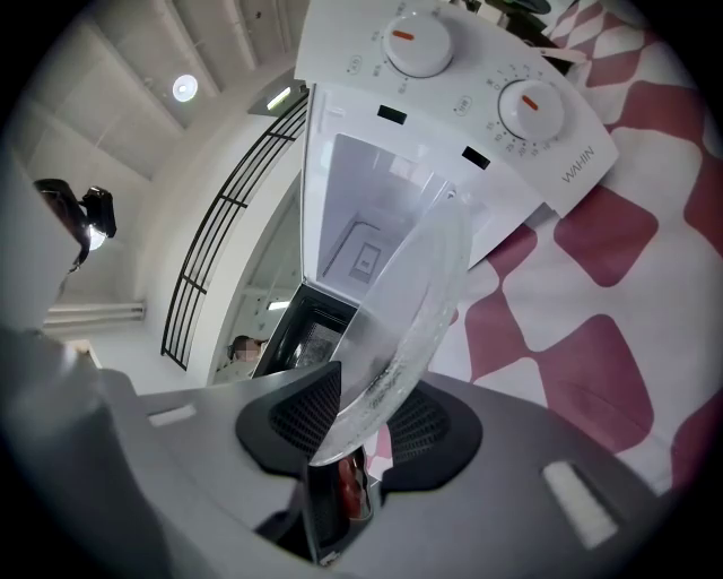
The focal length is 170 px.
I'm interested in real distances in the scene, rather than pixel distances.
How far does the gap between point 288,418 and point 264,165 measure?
11.921 feet

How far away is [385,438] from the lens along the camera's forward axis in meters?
0.23

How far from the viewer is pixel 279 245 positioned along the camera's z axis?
3217 millimetres

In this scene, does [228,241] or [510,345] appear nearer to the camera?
[510,345]

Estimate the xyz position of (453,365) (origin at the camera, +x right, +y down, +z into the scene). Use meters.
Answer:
(0.120, 0.103, 0.192)

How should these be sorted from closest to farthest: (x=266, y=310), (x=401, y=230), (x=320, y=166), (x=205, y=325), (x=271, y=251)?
(x=320, y=166)
(x=401, y=230)
(x=205, y=325)
(x=271, y=251)
(x=266, y=310)

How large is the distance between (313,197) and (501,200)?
0.20 m

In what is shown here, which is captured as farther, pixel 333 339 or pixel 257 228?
pixel 257 228

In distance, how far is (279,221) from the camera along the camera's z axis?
2.69 meters

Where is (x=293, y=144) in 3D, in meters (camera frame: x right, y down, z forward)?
(-1.124, -2.370, 2.275)

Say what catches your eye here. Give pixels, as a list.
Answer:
- control knobs [418, 45]
- plate [412, 304]

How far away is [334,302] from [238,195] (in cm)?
328.0

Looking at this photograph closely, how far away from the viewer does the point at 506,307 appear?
14.8cm

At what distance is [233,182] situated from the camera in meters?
2.35

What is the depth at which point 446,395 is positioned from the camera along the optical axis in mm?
66

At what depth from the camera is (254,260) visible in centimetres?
243.8

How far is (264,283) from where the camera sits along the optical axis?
131.88 inches

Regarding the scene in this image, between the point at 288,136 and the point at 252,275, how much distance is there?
2.70m
